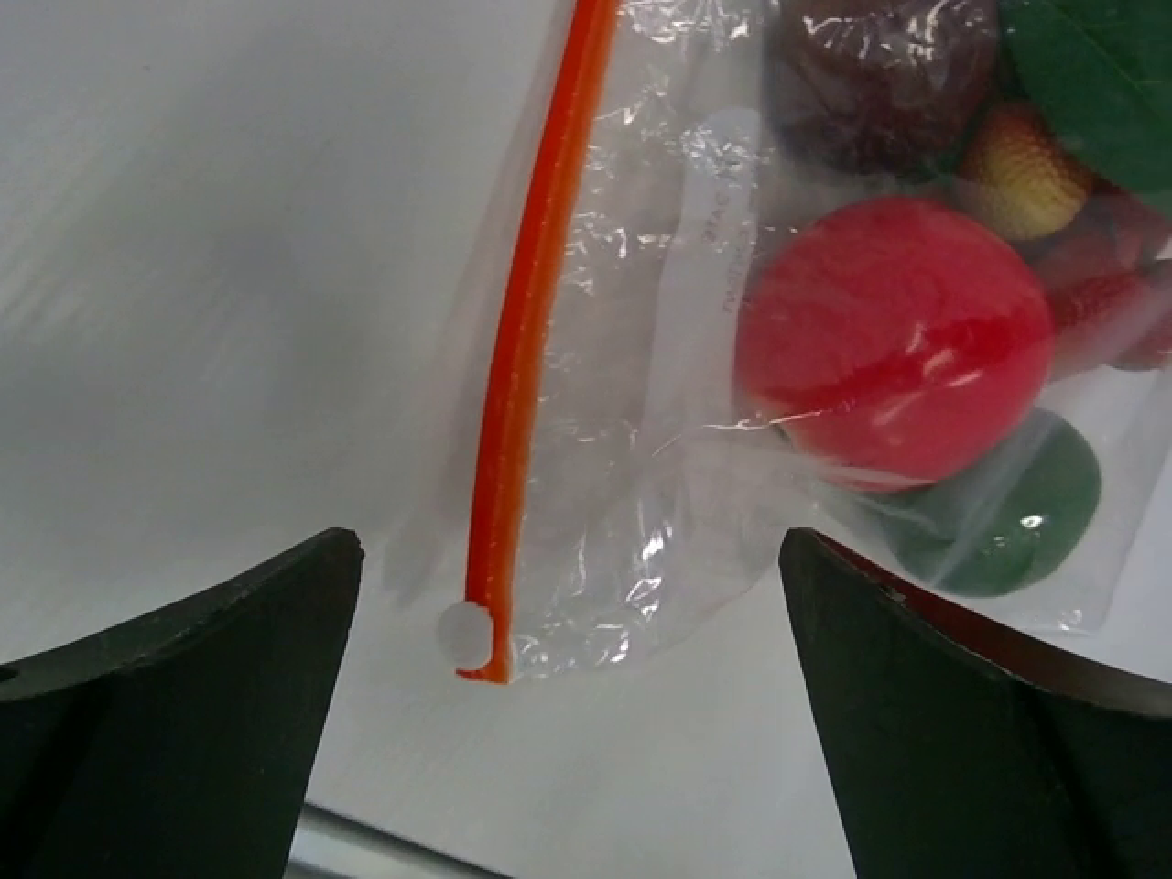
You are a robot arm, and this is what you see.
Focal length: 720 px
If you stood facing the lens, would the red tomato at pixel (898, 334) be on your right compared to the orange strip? no
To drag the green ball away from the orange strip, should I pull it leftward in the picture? no
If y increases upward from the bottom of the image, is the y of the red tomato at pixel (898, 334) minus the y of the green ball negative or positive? positive
